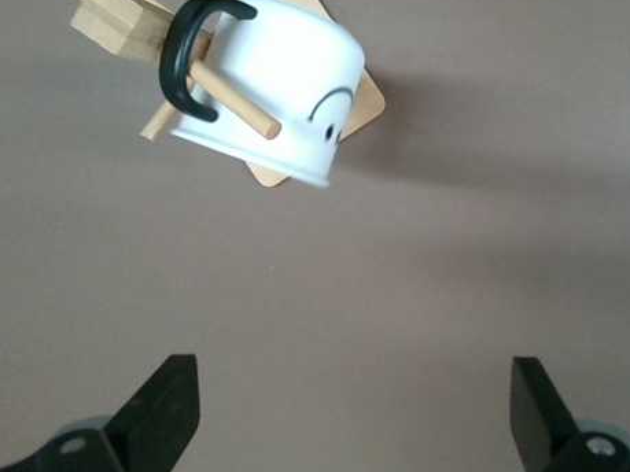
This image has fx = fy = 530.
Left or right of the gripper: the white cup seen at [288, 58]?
Left.

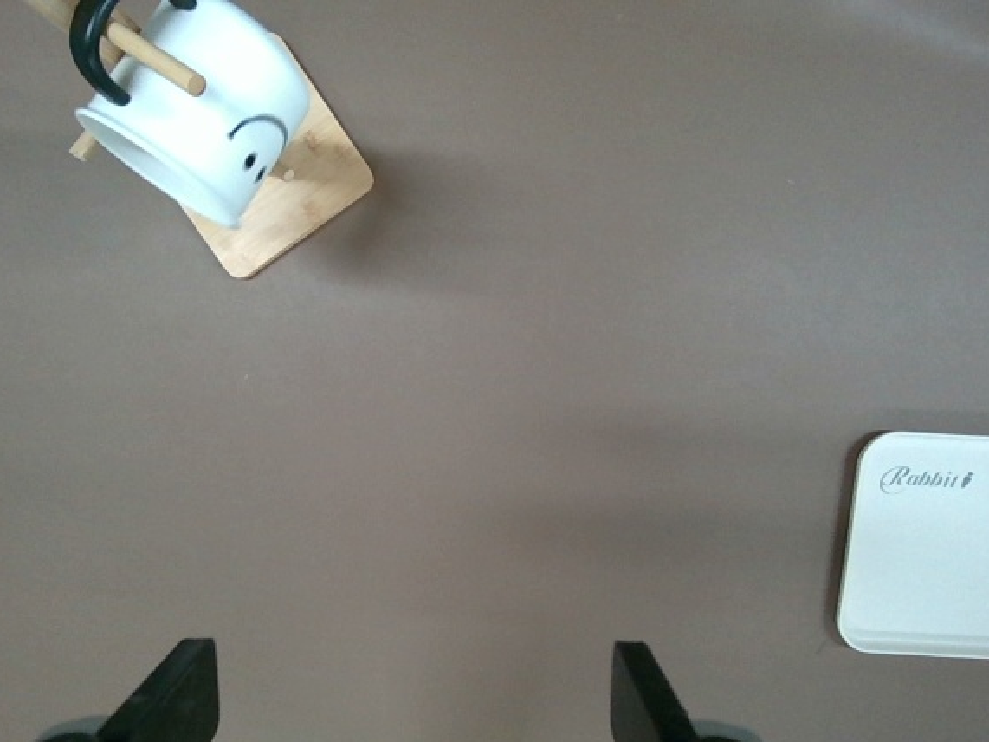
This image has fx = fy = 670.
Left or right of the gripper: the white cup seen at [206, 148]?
Left.

